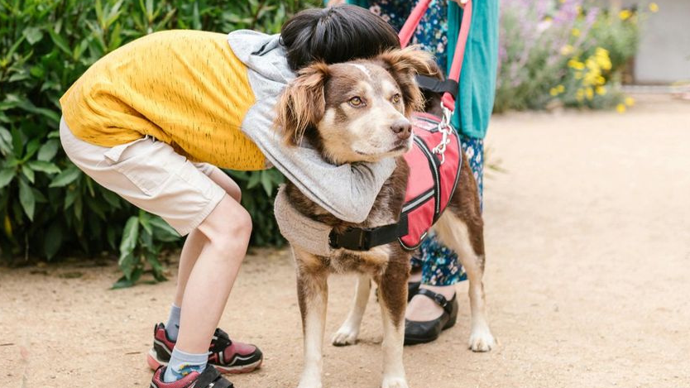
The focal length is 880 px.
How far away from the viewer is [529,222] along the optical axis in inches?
247

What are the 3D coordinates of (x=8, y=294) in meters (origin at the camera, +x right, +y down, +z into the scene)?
(-1.71, 0.51, 4.42)

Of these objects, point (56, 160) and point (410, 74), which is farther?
point (56, 160)

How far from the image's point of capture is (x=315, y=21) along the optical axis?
2.83 m

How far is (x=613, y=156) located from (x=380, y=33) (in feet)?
20.8

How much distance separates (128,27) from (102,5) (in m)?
0.18

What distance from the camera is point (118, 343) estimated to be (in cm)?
378

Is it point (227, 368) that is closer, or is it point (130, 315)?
point (227, 368)

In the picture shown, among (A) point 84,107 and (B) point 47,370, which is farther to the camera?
(B) point 47,370

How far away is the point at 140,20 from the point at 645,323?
115 inches

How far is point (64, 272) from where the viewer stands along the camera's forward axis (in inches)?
189

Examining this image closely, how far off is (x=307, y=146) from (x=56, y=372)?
1.47 meters

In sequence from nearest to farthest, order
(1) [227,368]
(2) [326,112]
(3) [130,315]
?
(2) [326,112] < (1) [227,368] < (3) [130,315]

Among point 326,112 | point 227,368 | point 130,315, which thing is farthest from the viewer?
point 130,315

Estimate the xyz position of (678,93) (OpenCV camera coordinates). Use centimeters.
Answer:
(515, -155, 1370)

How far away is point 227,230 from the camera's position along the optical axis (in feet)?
9.42

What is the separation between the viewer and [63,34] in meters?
4.54

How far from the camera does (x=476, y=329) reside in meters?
3.80

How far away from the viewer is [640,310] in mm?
4315

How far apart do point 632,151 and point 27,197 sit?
21.0 feet

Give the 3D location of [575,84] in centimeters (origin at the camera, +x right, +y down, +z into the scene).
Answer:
(313, -148, 1199)

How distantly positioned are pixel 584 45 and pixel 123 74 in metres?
10.8

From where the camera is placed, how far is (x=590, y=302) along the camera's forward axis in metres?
4.47
